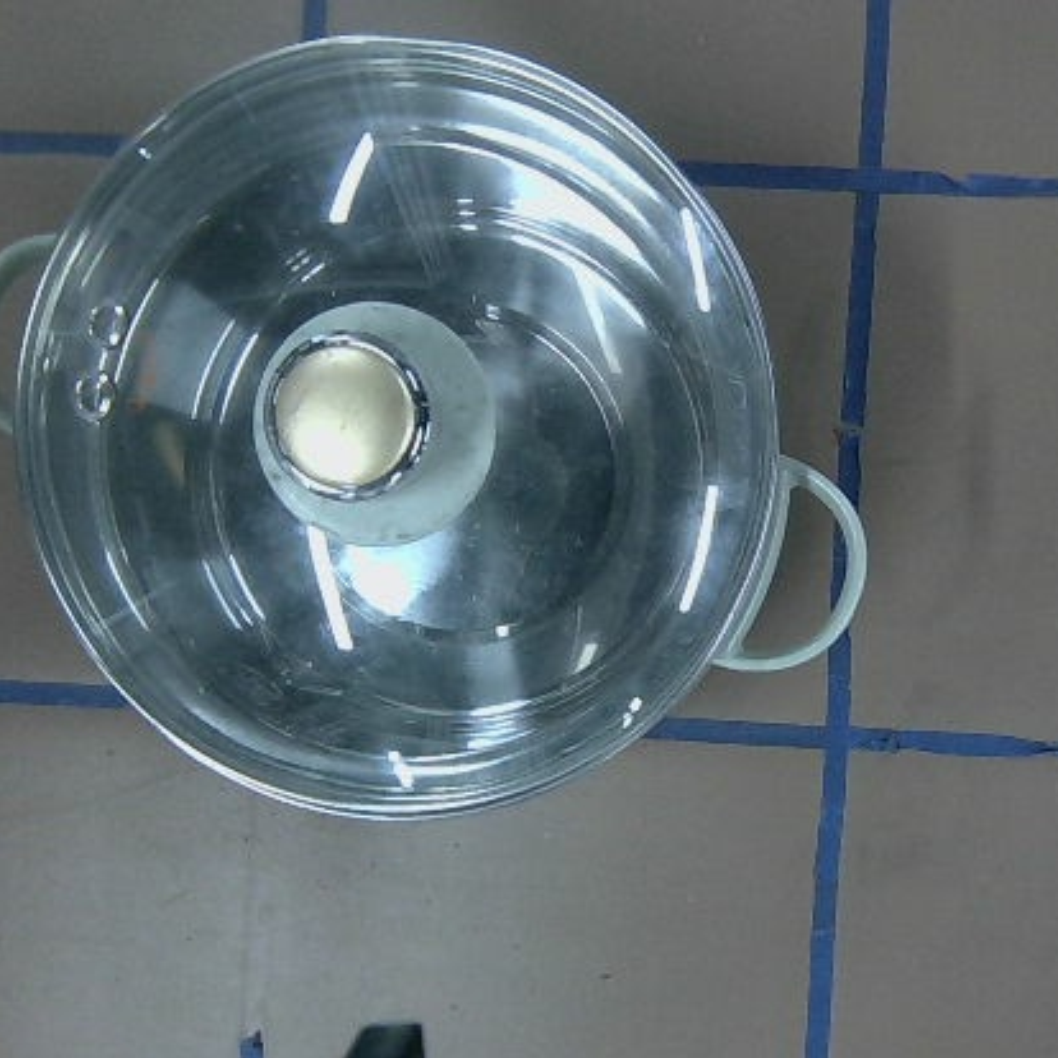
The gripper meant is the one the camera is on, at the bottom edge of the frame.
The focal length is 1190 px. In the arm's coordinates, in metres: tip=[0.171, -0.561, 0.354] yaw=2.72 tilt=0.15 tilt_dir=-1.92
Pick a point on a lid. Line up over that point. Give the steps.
Lid: pixel (399, 433)
Going straight down, the gripper lands at: (739, 786)
Error right in the image ≈ -0.090 m
Error up in the image ≈ 0.114 m
Image right, in the arm's axes = (cos(yaw), sin(yaw)) = (cos(2.72), sin(2.72)) = (-0.912, 0.409)
Image up, in the arm's axes = (-sin(yaw), cos(yaw)) = (-0.409, -0.912)
Move = error right * image right + error up * image up = -0.090 * (-0.912, 0.409) + 0.114 * (-0.409, -0.912) = (0.035, -0.141) m
Goal = tip + move = (0.171, -0.561) + (0.035, -0.141) = (0.206, -0.702) m
Length of the move = sqrt(0.035^2 + (-0.141)^2) = 0.145 m
Lined up before the move (within 0.02 m)? 0.145 >= 0.02, so no
